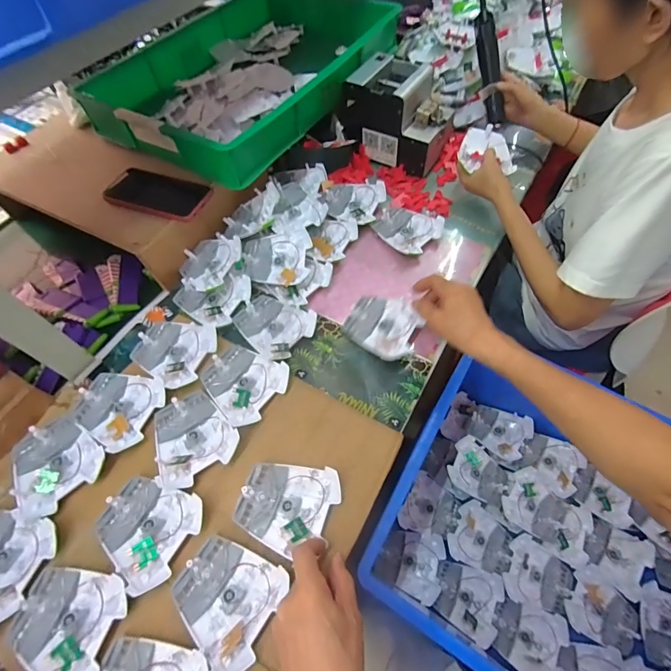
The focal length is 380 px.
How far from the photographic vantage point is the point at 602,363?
746mm

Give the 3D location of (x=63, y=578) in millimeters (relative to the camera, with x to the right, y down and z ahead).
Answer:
(-288, 257, 424)

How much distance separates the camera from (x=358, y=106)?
0.680 m

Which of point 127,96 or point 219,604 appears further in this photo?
point 127,96

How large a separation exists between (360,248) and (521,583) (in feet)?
2.018

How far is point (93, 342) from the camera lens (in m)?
0.588

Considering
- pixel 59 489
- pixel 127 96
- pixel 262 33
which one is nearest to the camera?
pixel 59 489

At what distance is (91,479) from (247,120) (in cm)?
56.6

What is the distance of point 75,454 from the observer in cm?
48.3

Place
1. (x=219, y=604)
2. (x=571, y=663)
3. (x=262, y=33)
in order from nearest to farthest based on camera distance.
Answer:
1. (x=219, y=604)
2. (x=571, y=663)
3. (x=262, y=33)

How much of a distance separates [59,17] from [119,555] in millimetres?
505

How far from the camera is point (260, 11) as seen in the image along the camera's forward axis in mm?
868

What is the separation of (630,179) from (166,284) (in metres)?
0.655

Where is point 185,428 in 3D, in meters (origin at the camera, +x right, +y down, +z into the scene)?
(-0.191, 0.119, 0.502)

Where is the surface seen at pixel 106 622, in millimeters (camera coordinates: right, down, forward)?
(-228, 286, 399)

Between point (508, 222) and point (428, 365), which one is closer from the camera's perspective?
point (428, 365)

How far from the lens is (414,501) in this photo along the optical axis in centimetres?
69.9

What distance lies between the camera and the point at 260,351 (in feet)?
1.778

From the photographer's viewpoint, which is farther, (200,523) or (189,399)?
(189,399)

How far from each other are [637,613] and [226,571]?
0.652m

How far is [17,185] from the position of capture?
25.10 inches

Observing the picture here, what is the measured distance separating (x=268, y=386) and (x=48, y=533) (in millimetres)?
282

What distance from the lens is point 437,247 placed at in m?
0.660
